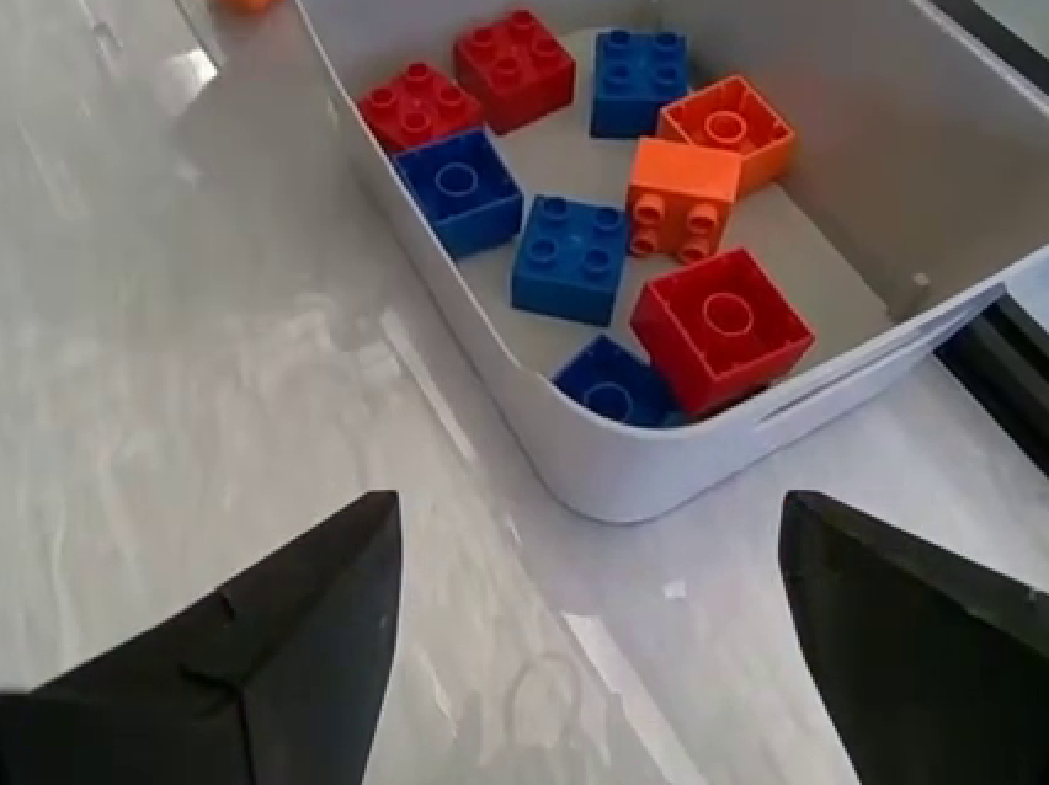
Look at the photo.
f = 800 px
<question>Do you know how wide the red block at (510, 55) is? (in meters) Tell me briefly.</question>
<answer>Around 0.035 metres, I'd say.</answer>
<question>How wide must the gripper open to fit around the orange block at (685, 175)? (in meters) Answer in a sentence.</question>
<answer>I'd estimate 0.031 metres.</answer>
